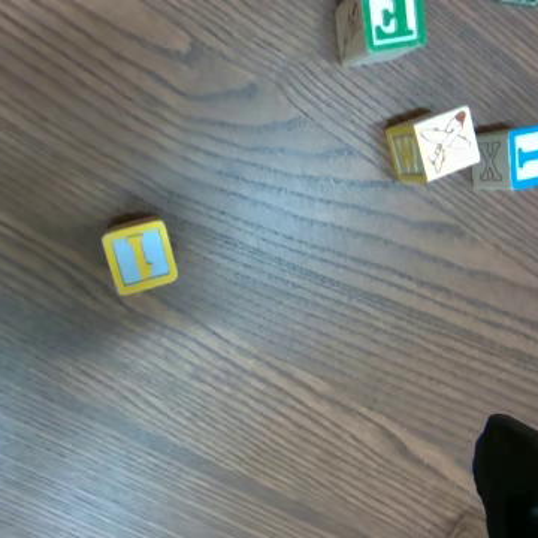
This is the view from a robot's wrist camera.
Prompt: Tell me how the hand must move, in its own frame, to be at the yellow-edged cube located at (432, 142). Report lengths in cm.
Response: 10.6 centimetres right, then 2.4 centimetres up, then 17.1 centimetres forward.

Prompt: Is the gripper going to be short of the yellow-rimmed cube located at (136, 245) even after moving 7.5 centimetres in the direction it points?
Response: Yep.

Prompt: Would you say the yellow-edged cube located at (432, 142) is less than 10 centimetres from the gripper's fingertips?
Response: Nope.

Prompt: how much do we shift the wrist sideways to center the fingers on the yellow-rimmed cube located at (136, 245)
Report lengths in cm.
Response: 3.7 centimetres left.

